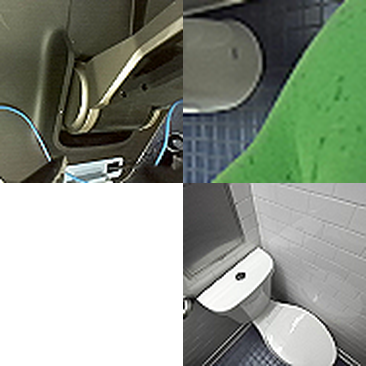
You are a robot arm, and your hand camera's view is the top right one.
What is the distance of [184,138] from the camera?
0.90 metres

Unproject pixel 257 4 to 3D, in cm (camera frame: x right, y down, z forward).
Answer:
(-4.4, -23.8, 75.5)

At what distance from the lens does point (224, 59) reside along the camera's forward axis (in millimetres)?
643

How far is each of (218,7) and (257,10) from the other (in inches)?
5.84

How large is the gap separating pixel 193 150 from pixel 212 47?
40.7cm

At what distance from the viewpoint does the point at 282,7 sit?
0.72 meters

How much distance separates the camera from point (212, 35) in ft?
2.06

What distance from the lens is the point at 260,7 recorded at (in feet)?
2.46

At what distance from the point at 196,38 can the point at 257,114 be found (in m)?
0.27

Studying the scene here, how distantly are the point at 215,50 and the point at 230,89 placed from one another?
0.368 feet

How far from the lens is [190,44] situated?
0.59 meters

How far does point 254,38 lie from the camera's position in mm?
721

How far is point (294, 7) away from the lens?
2.296 ft

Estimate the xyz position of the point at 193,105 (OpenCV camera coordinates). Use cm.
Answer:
(-19.6, 3.5, 67.5)

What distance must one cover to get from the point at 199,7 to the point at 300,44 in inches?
14.75

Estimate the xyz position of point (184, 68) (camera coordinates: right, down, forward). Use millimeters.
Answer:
(-186, -47, 582)

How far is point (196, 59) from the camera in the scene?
59.6cm

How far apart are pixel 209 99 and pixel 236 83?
77 millimetres
